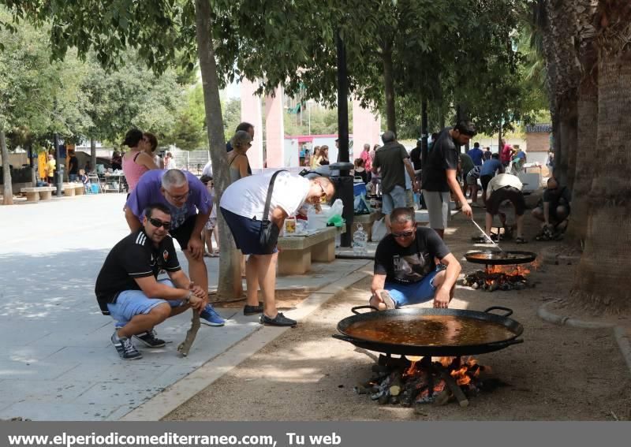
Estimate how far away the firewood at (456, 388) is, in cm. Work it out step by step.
Endpoints: (441, 370), (465, 406)
True size ~ 27.2 cm
Size in the image = sqrt((465 - 441)**2 + (406 - 370)**2) = 43 px
Focal length ~ 830 px
Distance from the camera = focal length * true size / size in the image = 830 * 27.2 / 43 = 525.0 cm
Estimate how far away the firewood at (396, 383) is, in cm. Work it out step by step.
Endpoints: (395, 371), (395, 396)
True size ~ 16.0 cm
Size in the image = 396 - 371 = 25 px
Distance from the camera = focal length * true size / size in the image = 830 * 16.0 / 25 = 531.2 cm
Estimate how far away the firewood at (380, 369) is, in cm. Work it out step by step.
Endpoints: (371, 369), (392, 369)
True size ~ 14.4 cm
Size in the image = 392 - 371 = 21 px
Distance from the camera = focal length * true size / size in the image = 830 * 14.4 / 21 = 569.1 cm
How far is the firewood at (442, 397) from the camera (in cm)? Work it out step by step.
Endpoints: (434, 397), (451, 397)
True size ~ 10.6 cm
Size in the image = 451 - 434 = 17 px
Distance from the camera = focal length * true size / size in the image = 830 * 10.6 / 17 = 517.5 cm
